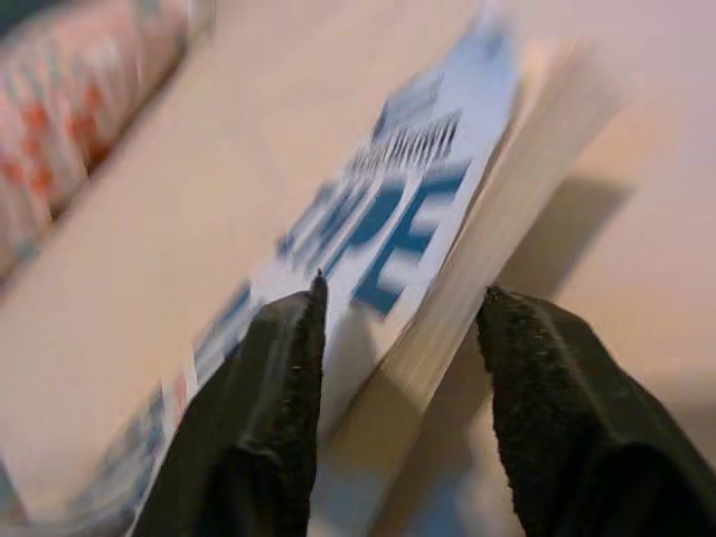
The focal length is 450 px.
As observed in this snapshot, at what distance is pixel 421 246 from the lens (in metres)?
0.105

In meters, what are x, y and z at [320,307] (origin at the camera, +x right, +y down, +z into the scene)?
(-0.008, 0.009, 0.098)

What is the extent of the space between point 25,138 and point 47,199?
0.262ft

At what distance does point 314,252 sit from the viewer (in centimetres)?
15.5

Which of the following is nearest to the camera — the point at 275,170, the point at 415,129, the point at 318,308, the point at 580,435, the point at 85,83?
the point at 580,435

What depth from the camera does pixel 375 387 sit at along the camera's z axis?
9.9 cm

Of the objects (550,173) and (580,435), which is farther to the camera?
(550,173)

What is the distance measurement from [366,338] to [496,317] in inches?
1.13

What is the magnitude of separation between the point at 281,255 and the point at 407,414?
0.096m

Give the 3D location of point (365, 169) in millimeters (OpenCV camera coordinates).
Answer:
(3, -36, 172)

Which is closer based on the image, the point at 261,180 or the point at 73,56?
the point at 261,180

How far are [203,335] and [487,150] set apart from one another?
0.455 feet

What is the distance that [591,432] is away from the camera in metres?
0.062

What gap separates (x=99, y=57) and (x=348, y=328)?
0.689 metres

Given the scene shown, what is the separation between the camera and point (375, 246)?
12.1 cm

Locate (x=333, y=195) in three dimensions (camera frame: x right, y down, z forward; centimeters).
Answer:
(-0.9, -2.7, 18.3)

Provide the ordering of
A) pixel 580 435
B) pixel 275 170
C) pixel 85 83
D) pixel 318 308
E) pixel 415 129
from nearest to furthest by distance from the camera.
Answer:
pixel 580 435 → pixel 318 308 → pixel 415 129 → pixel 275 170 → pixel 85 83

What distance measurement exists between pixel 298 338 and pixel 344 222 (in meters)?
0.076

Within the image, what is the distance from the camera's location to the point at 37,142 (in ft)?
1.918

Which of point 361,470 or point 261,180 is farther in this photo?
point 261,180

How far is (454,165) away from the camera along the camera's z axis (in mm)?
110

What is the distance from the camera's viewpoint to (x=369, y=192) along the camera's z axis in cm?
14.5

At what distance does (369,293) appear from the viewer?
111mm
